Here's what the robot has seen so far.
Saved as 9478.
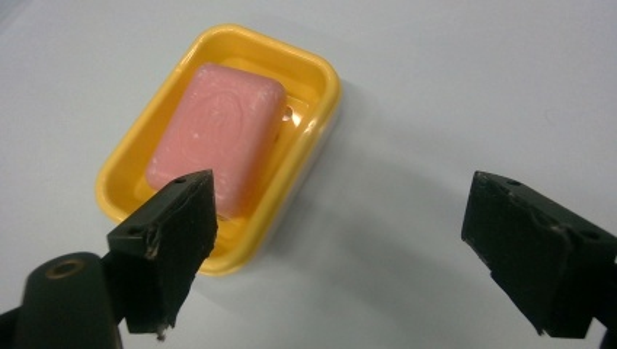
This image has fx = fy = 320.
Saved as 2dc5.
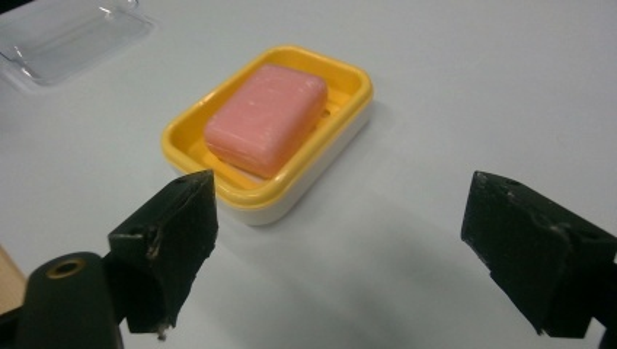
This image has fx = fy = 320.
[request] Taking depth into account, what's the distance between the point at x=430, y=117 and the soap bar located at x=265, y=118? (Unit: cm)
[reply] 12.7
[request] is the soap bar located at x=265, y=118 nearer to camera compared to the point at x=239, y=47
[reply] Yes.
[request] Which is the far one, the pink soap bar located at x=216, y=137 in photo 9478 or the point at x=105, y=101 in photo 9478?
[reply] point at x=105, y=101 in photo 9478
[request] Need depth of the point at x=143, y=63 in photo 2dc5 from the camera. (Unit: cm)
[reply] 31.1
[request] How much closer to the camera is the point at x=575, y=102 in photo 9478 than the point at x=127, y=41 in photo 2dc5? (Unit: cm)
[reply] 14.2
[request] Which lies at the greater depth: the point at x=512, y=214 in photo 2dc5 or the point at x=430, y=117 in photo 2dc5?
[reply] point at x=430, y=117 in photo 2dc5
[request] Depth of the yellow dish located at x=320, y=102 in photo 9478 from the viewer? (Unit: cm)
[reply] 16.7
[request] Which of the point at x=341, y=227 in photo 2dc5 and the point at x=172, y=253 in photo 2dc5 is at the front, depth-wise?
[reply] point at x=172, y=253 in photo 2dc5
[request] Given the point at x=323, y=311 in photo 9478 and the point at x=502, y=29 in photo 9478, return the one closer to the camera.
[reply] point at x=323, y=311 in photo 9478
